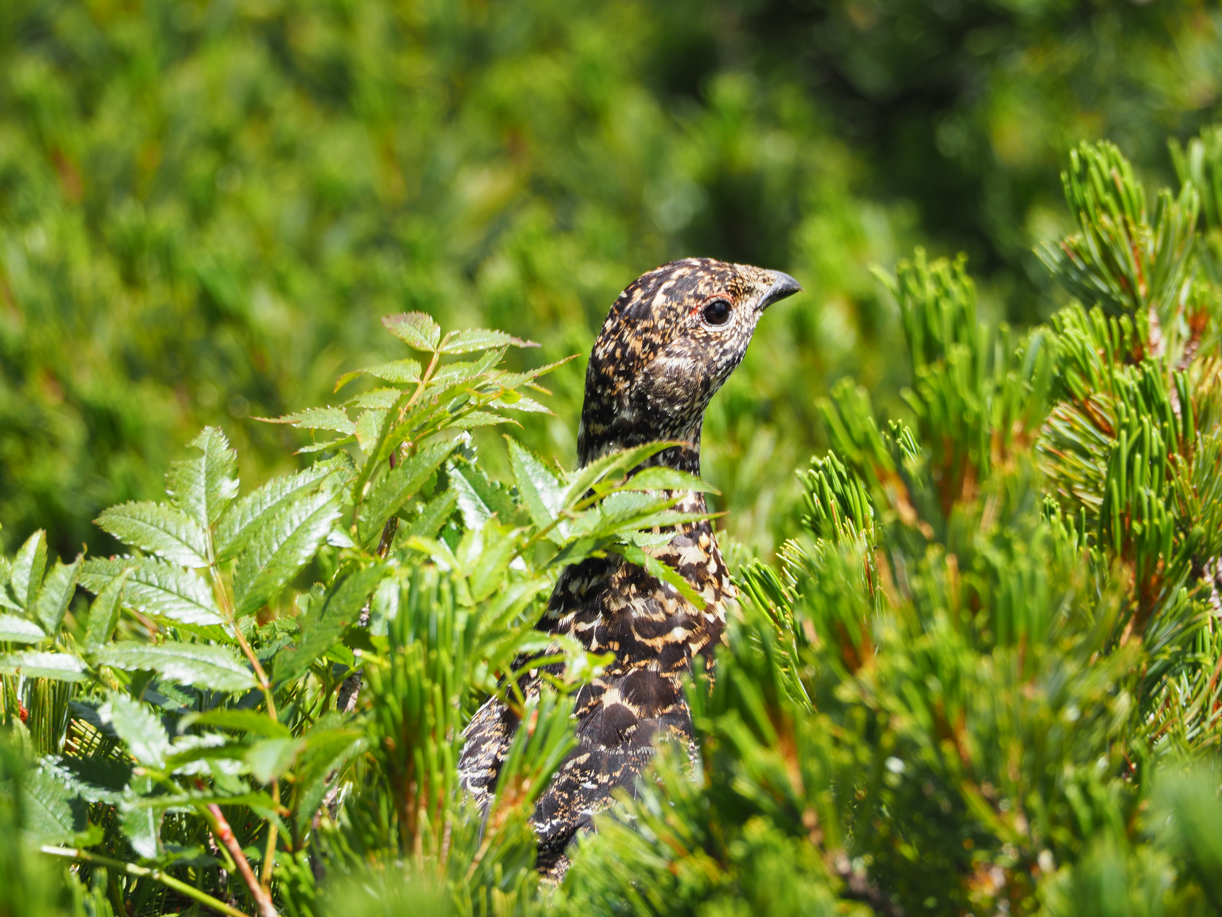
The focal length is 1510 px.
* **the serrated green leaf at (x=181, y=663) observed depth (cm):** 42.5
